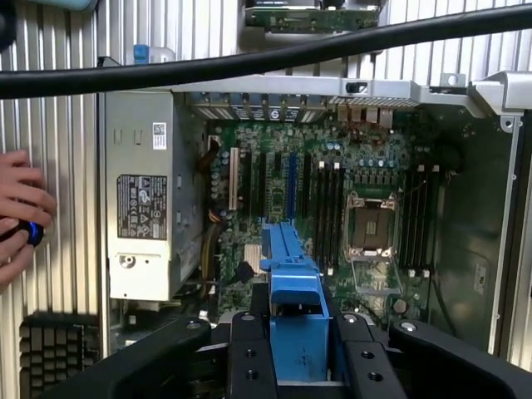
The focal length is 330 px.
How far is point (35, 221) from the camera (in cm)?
45.2
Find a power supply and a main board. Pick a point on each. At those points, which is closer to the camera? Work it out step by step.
Power supply: at (142, 216), depth ~ 32.5 cm
Main board: at (366, 200), depth ~ 46.3 cm
Depths: 32.5 < 46.3
Closer: power supply
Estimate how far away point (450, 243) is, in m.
0.427
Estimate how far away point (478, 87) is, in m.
0.305
